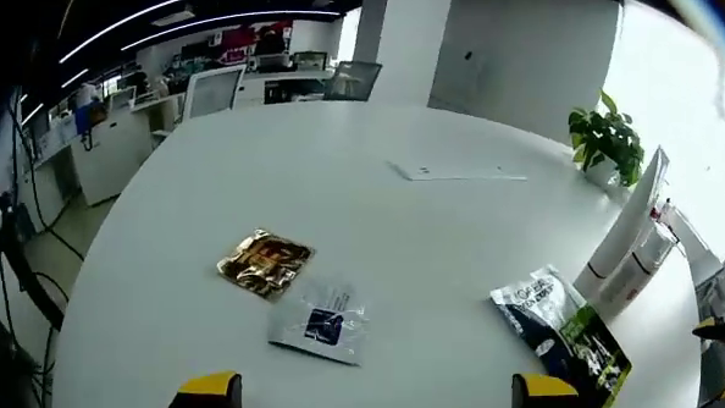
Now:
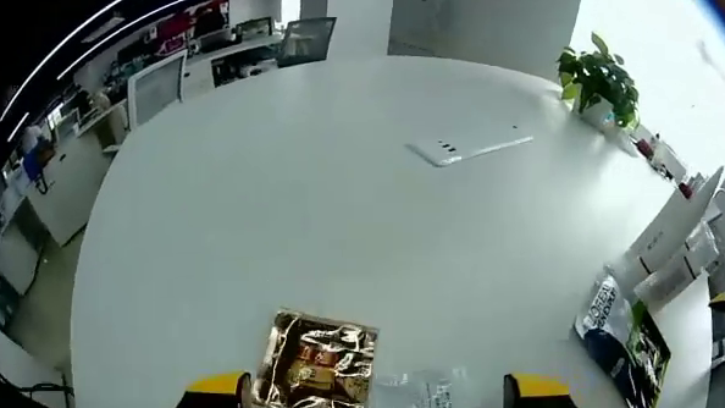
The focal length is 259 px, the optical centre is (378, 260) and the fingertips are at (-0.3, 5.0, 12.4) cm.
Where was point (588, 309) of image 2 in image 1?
[515, 290]
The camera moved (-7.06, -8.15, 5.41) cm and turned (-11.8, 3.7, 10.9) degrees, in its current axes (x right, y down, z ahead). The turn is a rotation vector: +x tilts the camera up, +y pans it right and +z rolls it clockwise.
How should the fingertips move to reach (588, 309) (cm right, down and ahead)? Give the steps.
Match in image 1: (515, 290)
Lens distortion: too large to triangulate
Depth by eye: about 16.3 cm
Right of the camera: about 17.9 cm
Down from the camera: about 4.2 cm
From the fingertips = (right, down, depth) - fingertips = (17.9, 4.2, 16.3) - (-0.3, 5.0, 12.4) = (18.2, -0.8, 3.9) cm
Would the fingertips close on that exact spot? no
